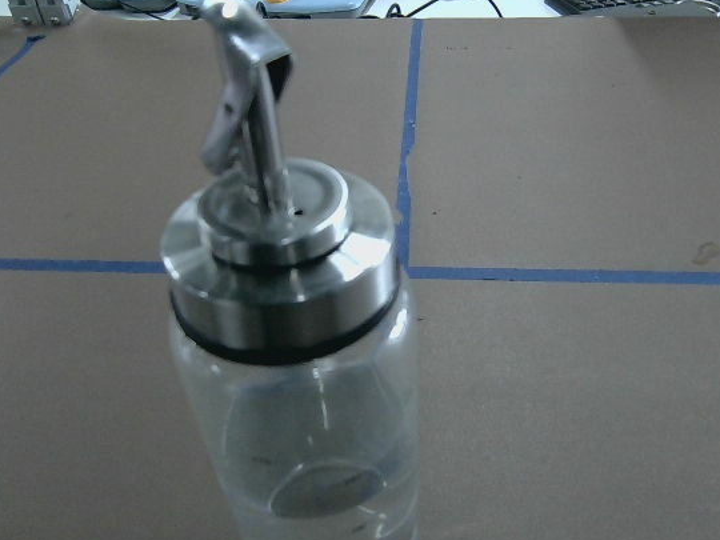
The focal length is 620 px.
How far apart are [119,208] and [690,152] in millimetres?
410

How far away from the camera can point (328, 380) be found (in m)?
0.133

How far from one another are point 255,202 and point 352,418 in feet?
0.178

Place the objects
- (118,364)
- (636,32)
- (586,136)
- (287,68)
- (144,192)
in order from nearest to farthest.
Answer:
(287,68)
(118,364)
(144,192)
(586,136)
(636,32)

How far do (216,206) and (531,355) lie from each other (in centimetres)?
22.7

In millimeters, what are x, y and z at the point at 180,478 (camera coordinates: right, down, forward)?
(-78, 91, 275)

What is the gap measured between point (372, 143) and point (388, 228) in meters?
0.351

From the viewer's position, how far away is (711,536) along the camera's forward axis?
0.795 ft

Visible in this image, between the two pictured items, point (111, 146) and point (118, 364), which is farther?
point (111, 146)

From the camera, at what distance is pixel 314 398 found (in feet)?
0.441

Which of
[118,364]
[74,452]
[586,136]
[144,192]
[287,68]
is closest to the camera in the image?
[287,68]

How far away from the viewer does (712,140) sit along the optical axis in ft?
1.493

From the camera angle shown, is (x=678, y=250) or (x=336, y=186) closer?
(x=336, y=186)

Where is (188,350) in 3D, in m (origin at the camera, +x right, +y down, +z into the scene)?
(-0.037, 0.017, 0.133)

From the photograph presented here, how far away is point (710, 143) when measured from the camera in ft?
1.484

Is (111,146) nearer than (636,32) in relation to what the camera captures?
Yes

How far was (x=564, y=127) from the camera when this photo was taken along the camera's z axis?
480mm

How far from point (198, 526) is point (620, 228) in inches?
11.63

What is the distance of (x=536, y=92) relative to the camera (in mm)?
523

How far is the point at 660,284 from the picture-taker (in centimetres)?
34.7

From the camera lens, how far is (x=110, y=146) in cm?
49.0

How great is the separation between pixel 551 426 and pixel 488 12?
79.0 cm

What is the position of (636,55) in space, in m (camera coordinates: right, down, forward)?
(0.261, -0.203, 0.570)
